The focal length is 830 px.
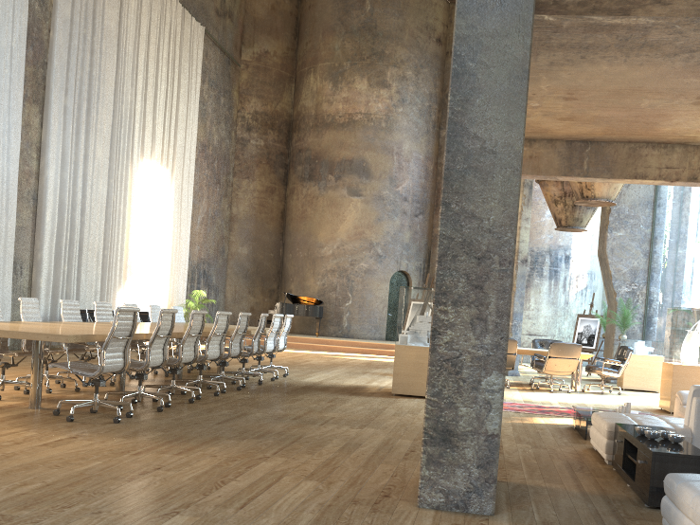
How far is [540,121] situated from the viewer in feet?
37.4

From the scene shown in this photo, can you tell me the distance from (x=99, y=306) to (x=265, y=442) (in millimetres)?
5148

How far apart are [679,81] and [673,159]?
10.2 feet

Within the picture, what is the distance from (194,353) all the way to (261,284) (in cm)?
1845

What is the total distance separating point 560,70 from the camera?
9.13 meters

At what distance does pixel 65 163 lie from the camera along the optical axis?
16418 millimetres

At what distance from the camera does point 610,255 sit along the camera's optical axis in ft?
60.3

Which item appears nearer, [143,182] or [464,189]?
[464,189]

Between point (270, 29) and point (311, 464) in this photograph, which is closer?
point (311, 464)

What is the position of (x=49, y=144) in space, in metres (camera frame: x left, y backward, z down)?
(5.61, -15.86, -2.18)

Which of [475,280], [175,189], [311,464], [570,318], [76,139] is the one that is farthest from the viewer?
[570,318]

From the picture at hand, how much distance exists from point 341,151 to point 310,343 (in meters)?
6.42

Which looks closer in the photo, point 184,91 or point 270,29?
point 184,91

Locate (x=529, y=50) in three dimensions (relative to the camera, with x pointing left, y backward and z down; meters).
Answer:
(-1.02, -4.85, -1.19)

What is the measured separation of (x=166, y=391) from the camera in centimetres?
999

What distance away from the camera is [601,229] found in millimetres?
19279

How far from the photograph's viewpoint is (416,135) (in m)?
27.1

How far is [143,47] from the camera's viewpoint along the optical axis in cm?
1986

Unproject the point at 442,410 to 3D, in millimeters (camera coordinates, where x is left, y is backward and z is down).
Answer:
(-539, -4772, 860)

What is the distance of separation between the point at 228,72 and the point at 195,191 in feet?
15.1

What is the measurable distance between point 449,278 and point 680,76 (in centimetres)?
549

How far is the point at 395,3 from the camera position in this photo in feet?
88.4

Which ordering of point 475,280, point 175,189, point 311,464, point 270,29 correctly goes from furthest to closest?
1. point 270,29
2. point 175,189
3. point 311,464
4. point 475,280
